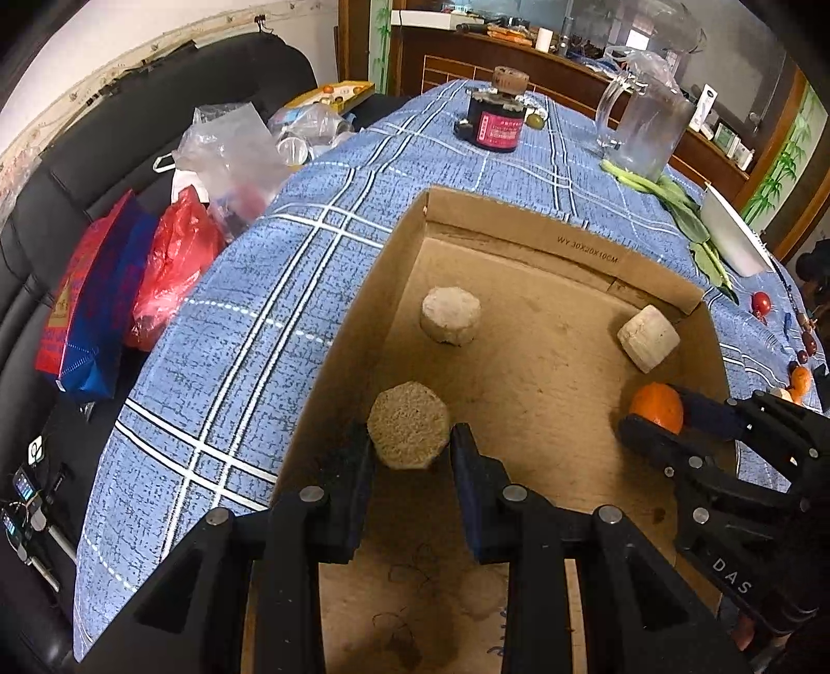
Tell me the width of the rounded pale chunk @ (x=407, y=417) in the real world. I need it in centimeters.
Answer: Close to 2.8 centimeters.
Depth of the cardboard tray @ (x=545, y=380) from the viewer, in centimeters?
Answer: Roughly 14.9 centimeters.
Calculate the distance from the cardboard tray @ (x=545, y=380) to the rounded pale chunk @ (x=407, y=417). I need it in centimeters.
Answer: About 7.9 centimeters.
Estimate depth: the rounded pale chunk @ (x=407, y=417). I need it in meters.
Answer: Its depth is about 0.109 meters.
